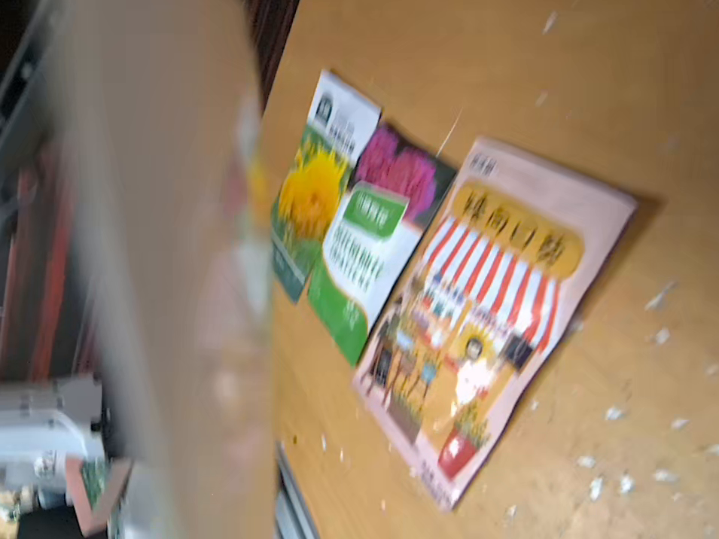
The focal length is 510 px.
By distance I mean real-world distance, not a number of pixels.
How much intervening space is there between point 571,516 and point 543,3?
24.5cm

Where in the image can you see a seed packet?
(163,259)

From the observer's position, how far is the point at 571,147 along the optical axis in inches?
11.27

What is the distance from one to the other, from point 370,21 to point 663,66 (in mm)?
257

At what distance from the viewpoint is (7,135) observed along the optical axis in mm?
123

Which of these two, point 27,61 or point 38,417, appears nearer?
point 27,61

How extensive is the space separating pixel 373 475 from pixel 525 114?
8.85 inches

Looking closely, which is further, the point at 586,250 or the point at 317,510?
the point at 317,510

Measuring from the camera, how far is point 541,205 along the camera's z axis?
291 mm

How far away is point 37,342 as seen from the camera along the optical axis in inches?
26.80

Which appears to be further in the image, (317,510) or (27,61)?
(317,510)

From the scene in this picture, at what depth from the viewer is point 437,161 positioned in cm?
35.7

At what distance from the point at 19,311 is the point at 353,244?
0.548 meters

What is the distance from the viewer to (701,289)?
23.0 centimetres

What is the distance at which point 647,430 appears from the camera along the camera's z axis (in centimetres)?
23.2

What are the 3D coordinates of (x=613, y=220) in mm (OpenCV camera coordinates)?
(105, -18, 260)

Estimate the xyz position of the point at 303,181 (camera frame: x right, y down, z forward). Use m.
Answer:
(-0.058, -0.078, 0.502)

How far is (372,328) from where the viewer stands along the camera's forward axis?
1.245ft
